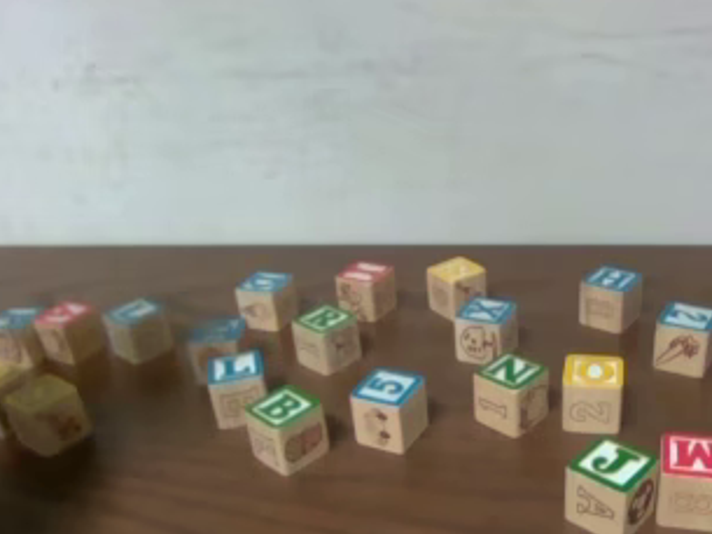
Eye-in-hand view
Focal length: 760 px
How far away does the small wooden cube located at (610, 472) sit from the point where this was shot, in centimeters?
32.4 cm
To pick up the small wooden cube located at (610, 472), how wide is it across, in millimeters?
42 mm
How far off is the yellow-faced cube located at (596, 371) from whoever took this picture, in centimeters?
39.2 cm
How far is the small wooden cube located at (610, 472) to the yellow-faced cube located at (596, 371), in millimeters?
81 mm
